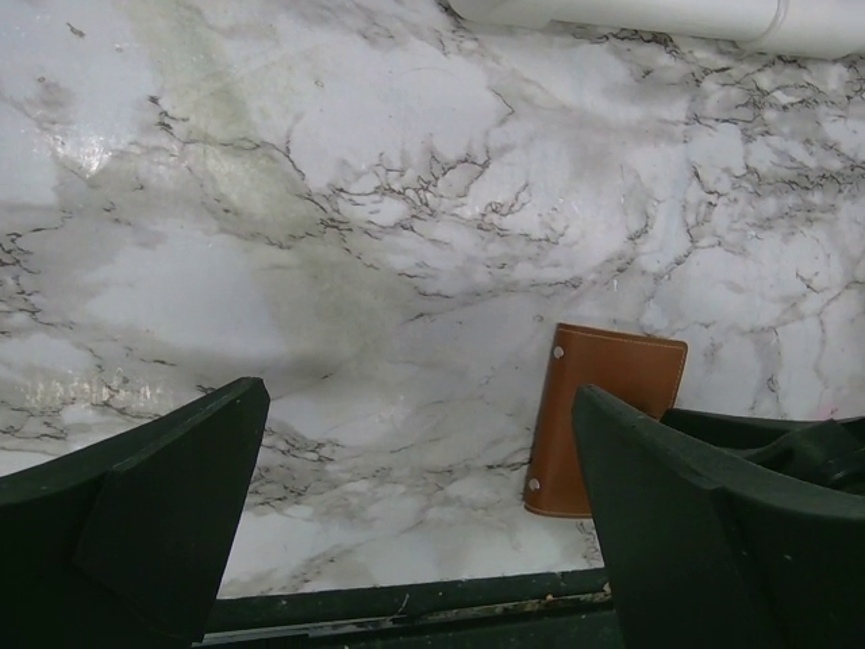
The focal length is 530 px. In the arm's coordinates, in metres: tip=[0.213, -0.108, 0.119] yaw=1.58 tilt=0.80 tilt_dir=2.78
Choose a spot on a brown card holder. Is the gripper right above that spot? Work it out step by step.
Brown card holder: pixel (638, 368)
Spot straight below the gripper: (344, 340)
Offset right in the image ≈ 0.155 m
Offset up in the image ≈ -0.022 m
Image right, in the arm's axes = (cos(yaw), sin(yaw)) = (cos(1.58), sin(1.58)) = (-0.009, 1.000)
Image up, in the arm's axes = (-sin(yaw), cos(yaw)) = (-1.000, -0.009)
Move = offset right * image right + offset up * image up = 0.155 * (-0.009, 1.000) + (-0.022) * (-1.000, -0.009) = (0.021, 0.155) m
Target = tip + move = (0.213, -0.108) + (0.021, 0.155) = (0.234, 0.047) m
Length of the move = sqrt(0.021^2 + 0.155^2) = 0.156 m
Lined up (within 0.02 m)? 0.156 >= 0.02, so no
